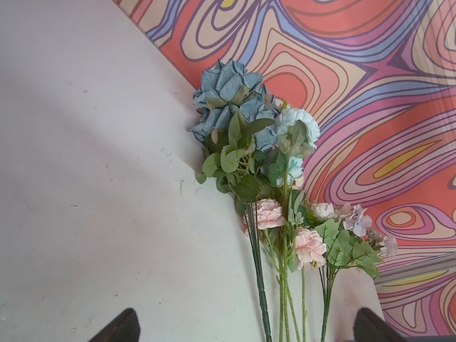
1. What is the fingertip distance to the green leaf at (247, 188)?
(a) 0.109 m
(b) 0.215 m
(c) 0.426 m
b
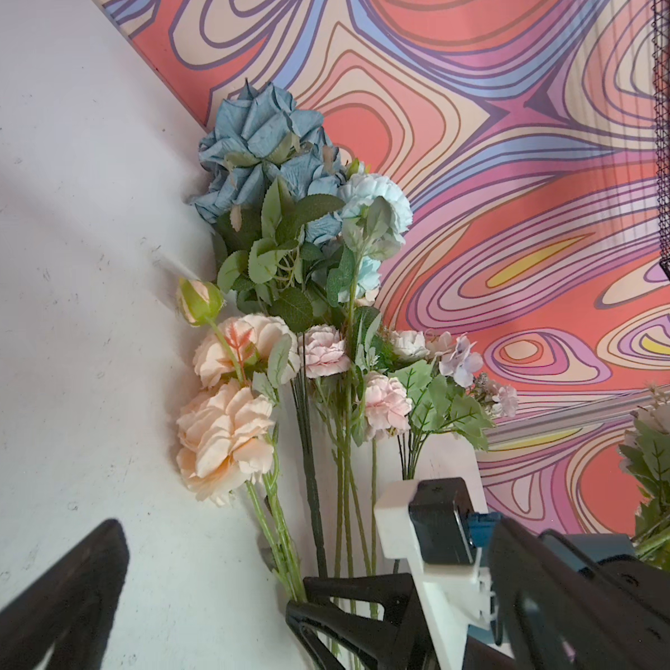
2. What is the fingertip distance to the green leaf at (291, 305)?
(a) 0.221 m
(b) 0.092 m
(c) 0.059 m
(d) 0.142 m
a
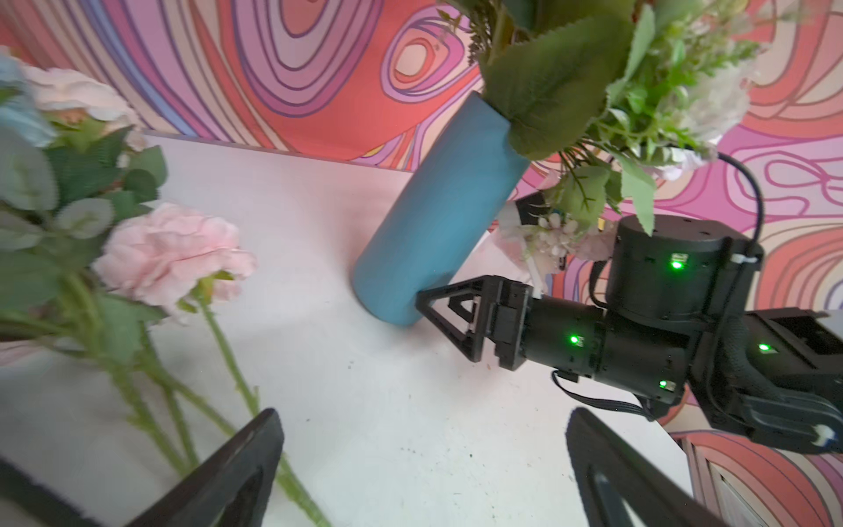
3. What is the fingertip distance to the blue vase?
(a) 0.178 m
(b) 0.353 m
a
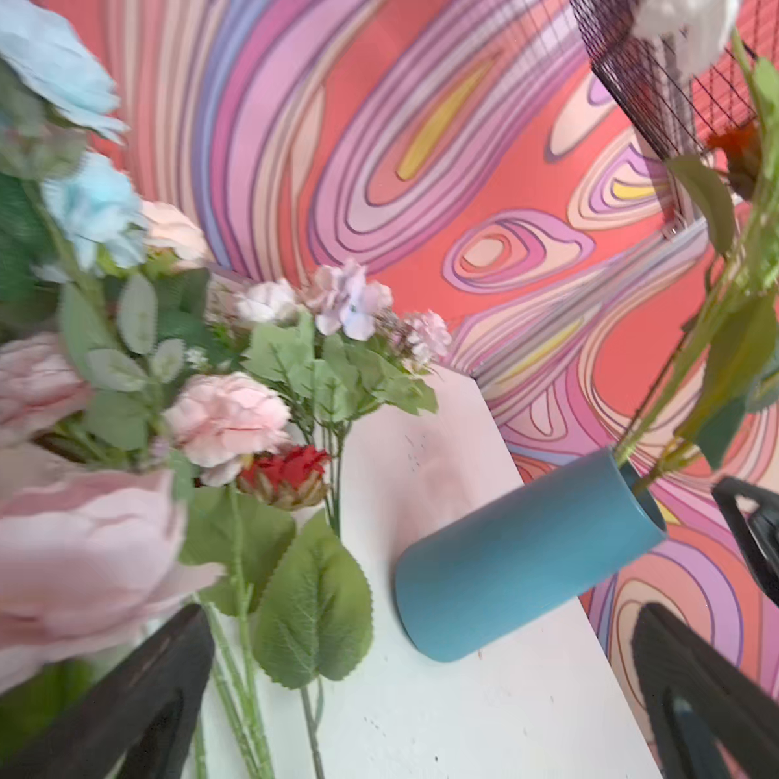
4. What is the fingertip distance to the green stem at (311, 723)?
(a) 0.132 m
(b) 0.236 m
b
